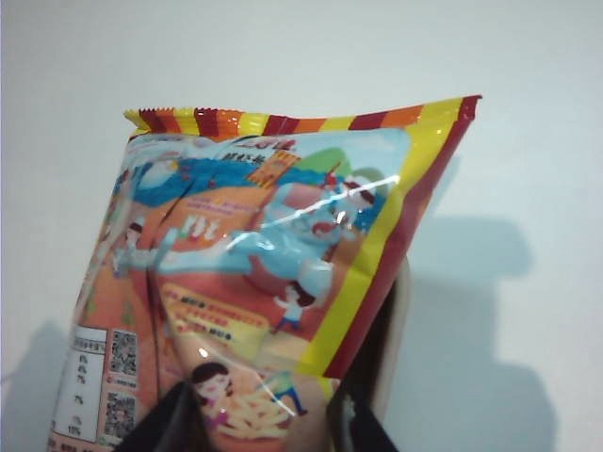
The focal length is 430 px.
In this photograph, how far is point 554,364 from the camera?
6.31 inches

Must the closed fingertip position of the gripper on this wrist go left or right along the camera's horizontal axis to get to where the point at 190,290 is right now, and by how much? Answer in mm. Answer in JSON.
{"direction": "left", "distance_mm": 20}

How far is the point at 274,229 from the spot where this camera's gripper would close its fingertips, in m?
0.04

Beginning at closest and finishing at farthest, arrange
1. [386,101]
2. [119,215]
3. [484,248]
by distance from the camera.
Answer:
1. [119,215]
2. [484,248]
3. [386,101]

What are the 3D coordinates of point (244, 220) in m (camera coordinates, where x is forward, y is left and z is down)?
(0.113, 0.016, -0.001)

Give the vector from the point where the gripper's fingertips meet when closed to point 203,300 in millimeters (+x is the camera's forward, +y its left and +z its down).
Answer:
(11, 17, -18)

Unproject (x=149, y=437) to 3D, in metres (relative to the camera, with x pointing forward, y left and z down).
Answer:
(0.077, 0.028, 0.038)

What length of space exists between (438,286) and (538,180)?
0.06 m

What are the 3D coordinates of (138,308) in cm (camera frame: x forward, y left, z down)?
(11.8, 4.6, 2.3)

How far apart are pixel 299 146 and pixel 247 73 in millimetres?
165

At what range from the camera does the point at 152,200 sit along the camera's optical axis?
0.424 ft

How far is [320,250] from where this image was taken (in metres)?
0.11

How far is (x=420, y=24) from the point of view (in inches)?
8.94

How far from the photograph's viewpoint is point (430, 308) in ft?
0.61

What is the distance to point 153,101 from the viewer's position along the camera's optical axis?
0.31 m

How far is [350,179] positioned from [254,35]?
20.6cm

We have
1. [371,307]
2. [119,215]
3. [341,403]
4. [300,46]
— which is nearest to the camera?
[341,403]

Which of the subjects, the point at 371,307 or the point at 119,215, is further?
the point at 119,215

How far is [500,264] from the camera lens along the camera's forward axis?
178mm

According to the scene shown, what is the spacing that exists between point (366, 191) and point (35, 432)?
27.7cm

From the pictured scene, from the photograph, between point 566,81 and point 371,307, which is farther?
point 566,81

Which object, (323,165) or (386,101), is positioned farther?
(386,101)

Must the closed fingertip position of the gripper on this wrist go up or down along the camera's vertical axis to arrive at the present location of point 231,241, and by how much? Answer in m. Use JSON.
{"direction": "up", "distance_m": 0.033}

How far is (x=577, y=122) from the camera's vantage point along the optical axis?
0.18 meters

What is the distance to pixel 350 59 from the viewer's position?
24.0 centimetres

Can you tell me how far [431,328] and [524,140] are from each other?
91 mm
